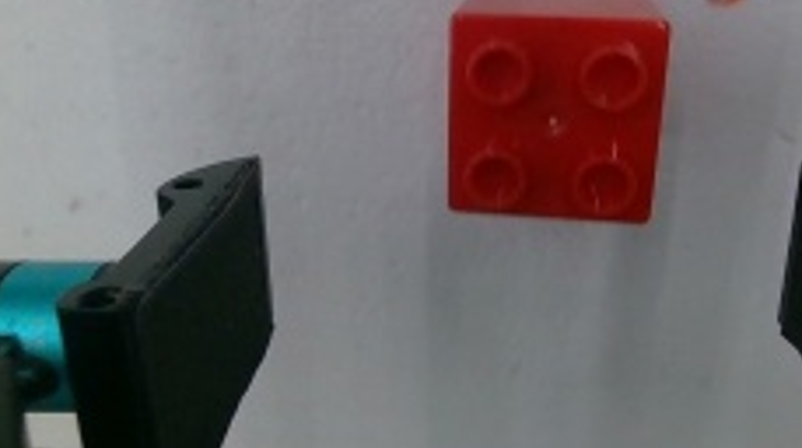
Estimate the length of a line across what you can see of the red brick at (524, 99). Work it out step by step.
Real size: about 3.1 cm
Edges: (449, 96), (663, 107)
Size in the image = sqrt((663 - 449)^2 + (107 - 96)^2) = 214 px
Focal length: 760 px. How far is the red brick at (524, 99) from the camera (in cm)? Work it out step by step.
Distance = focal length * real size / size in the image = 760 * 3.1 / 214 = 11.0 cm
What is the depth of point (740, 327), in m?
0.162
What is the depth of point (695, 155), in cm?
15.1
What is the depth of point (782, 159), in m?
0.150
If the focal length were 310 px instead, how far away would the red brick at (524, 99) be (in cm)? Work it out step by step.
Distance = focal length * real size / size in the image = 310 * 3.1 / 214 = 4.5 cm
